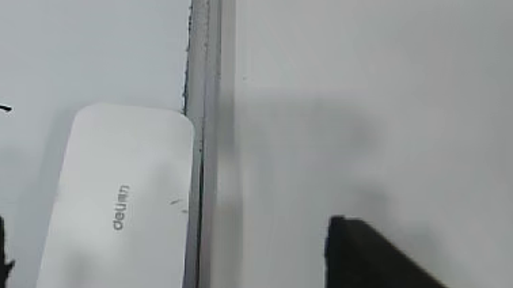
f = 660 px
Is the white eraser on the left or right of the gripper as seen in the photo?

Left.

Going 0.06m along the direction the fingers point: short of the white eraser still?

Yes.

